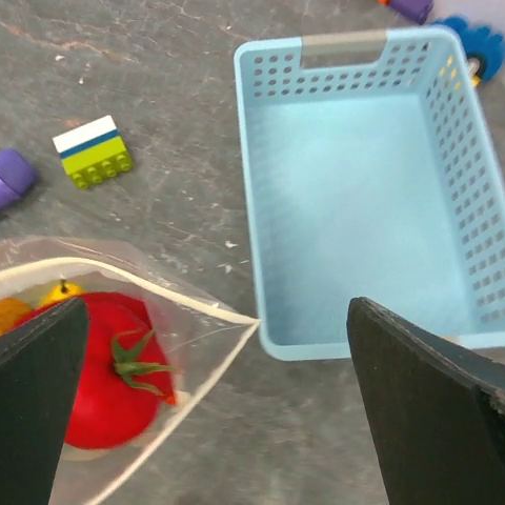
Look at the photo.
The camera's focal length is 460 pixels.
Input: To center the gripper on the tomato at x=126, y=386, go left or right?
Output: Left.
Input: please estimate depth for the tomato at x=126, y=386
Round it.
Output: ~24 centimetres.
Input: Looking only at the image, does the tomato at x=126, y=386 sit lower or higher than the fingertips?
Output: Lower.
